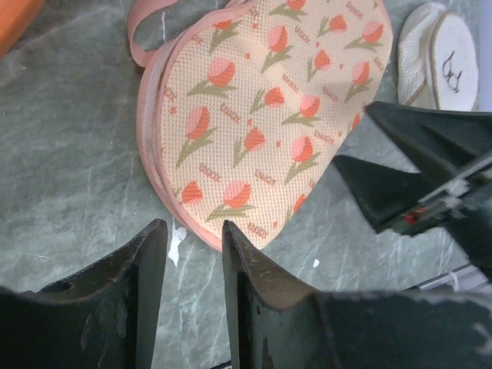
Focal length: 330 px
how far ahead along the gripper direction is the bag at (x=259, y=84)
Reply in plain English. About 170 millimeters, forward only.
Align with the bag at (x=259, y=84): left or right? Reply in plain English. Right, that's it.
